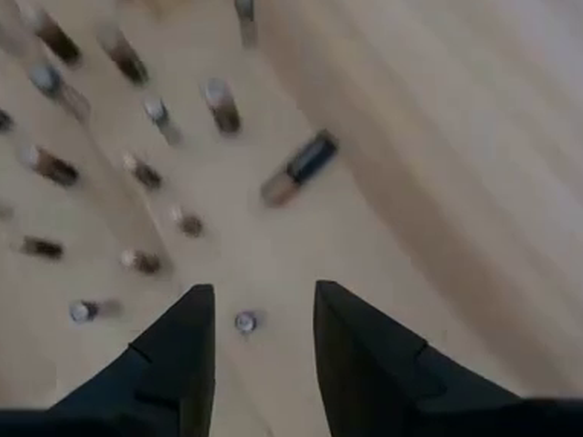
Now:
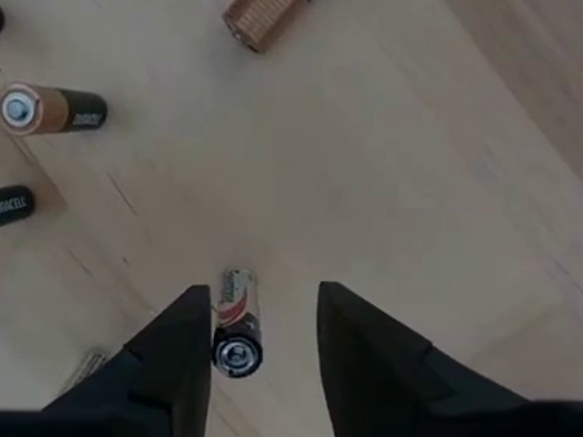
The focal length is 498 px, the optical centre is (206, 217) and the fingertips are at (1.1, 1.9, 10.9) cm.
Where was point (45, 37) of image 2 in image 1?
[178, 190]
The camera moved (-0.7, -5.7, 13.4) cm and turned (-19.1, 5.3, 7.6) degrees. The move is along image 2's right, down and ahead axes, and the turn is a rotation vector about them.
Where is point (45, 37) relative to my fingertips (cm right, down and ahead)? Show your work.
Match in image 1: (178, 190)
Lens distortion: small
With the camera's turn undone = (178, 190) rotated by (19.1, -5.3, -7.6) degrees = (112, 21)
Disparity in x = 112 - 45 = 67 px
Pixels from centre = 112 - 206 = -94 px
Depth = (focal length * move right - pixels from centre * move ahead) / disparity = (498 * (-0.7) - (-94) * 13.4) / 67 = (-348.6 - (-1259.6)) / 67 = 911 / 67 = 13.6 cm
Right of the camera = (x - centre x) * depth / focal length = (45 - 206) * 13.6 / 498 = -4.4 cm
Down from the camera = (y - centre y) * depth / focal length = (37 - 217) * 13.6 / 498 = -4.9 cm
From the fingertips = (right, down, depth) - fingertips = (-4.4, -4.9, 13.6) - (1.1, 1.9, 10.9) = (-5.5, -6.8, 2.7) cm
If I closed now, would that point be between the fingertips? no
